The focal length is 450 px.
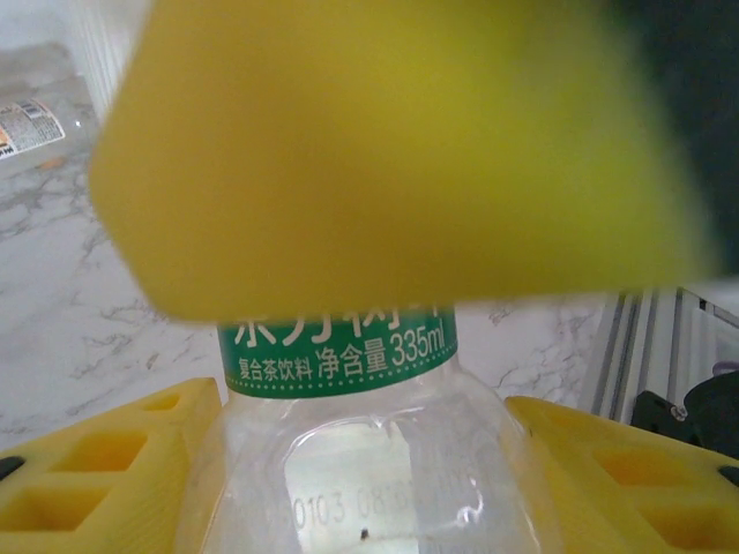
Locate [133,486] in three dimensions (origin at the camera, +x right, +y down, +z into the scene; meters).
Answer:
(-0.031, 0.028, 0.059)

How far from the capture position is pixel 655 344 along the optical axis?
0.497 meters

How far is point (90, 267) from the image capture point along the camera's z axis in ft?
1.273

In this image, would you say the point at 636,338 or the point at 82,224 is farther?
the point at 636,338

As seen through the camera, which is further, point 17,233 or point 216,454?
point 17,233

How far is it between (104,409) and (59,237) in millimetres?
181

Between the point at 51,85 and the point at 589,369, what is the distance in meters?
0.700

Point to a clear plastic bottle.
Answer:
[358,427]

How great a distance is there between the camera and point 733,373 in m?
0.306

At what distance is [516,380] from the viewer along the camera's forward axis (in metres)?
0.417

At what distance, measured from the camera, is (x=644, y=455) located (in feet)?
0.205

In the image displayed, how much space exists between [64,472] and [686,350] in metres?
0.600

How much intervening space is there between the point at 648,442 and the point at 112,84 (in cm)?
46.0

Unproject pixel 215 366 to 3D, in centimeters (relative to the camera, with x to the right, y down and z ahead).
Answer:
(-12.0, 7.2, 35.4)

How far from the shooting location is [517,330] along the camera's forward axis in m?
0.461

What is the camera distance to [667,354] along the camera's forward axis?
491 millimetres

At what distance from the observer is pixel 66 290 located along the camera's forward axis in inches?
14.47

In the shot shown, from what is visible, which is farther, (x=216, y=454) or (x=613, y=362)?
(x=613, y=362)
